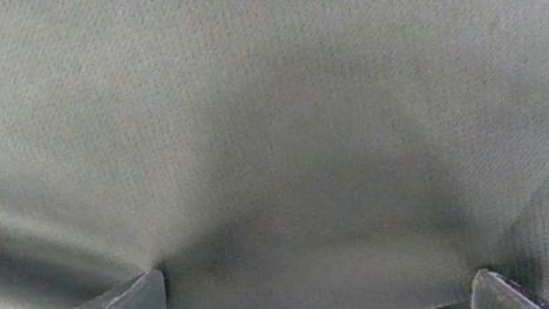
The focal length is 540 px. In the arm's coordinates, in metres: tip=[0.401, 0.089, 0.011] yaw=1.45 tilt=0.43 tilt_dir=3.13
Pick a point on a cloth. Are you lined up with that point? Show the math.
Cloth: pixel (331, 102)
Going straight down, the gripper lands at: (317, 285)
Error right in the image: about 0.004 m
Error up in the image: about 0.052 m
Image right, in the arm's axes = (cos(yaw), sin(yaw)) = (cos(1.45), sin(1.45)) = (0.121, 0.993)
Image up, in the arm's axes = (-sin(yaw), cos(yaw)) = (-0.993, 0.121)
Move = error right * image right + error up * image up = 0.004 * (0.121, 0.993) + 0.052 * (-0.993, 0.121) = (-0.051, 0.010) m
Goal = tip + move = (0.401, 0.089) + (-0.051, 0.010) = (0.350, 0.099) m
Distance to move = sqrt((-0.051)^2 + 0.010^2) = 0.052 m
Lined up (within 0.02 m)? 0.052 >= 0.02, so no
